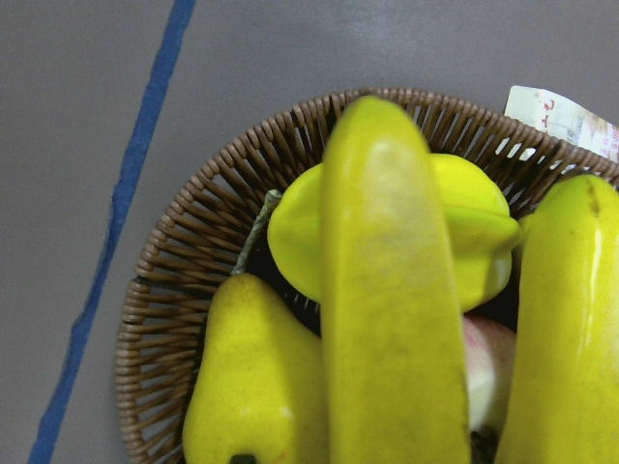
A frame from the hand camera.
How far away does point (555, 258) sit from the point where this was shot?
6 inches
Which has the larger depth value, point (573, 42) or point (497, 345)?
point (573, 42)
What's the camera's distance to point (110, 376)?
9 inches
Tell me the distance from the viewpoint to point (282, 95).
9 inches
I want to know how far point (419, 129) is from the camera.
8 inches
